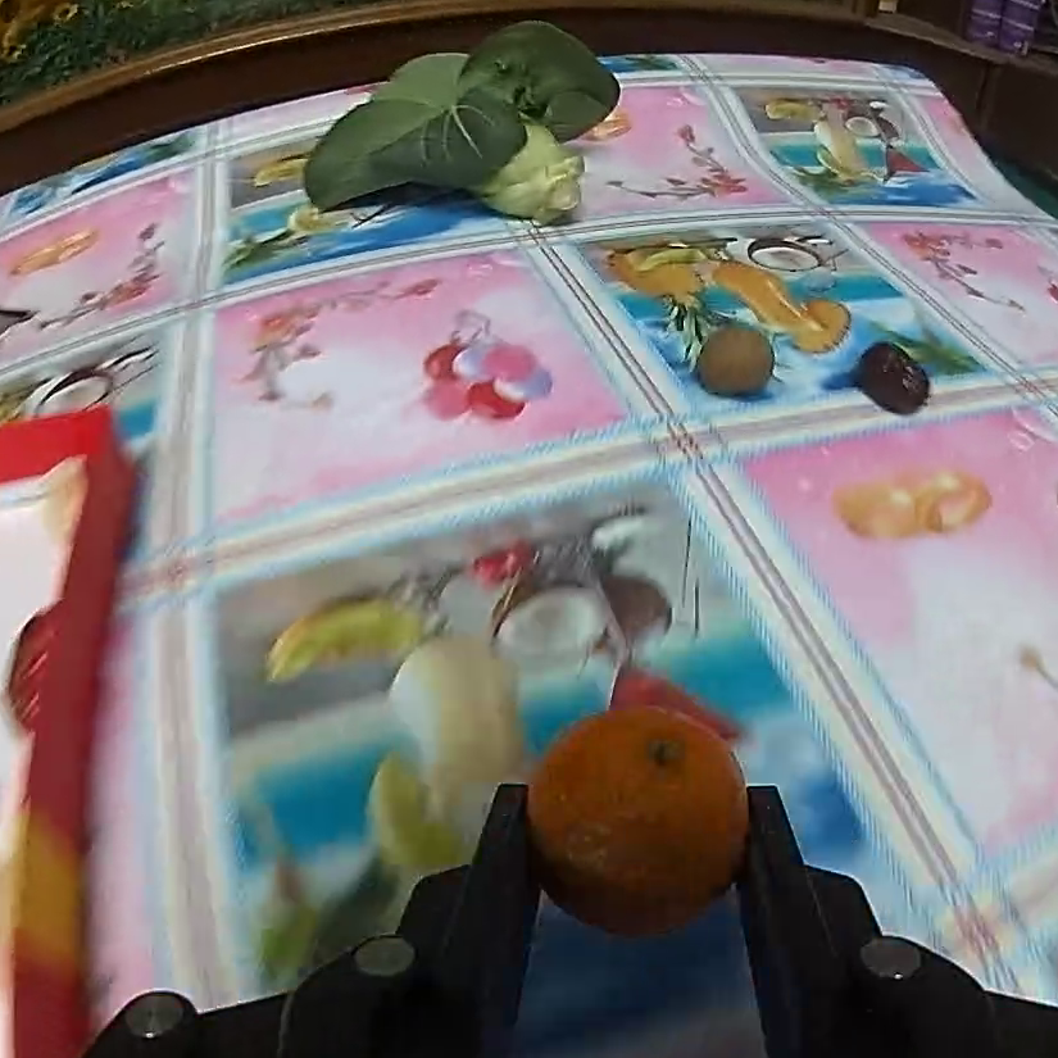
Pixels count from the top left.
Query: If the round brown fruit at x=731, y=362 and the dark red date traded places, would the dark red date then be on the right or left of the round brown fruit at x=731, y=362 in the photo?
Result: left
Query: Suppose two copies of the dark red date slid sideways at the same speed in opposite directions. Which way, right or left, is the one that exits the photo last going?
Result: left
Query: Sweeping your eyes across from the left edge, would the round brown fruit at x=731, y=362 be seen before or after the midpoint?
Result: after
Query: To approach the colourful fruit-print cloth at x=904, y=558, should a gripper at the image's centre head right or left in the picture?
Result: right
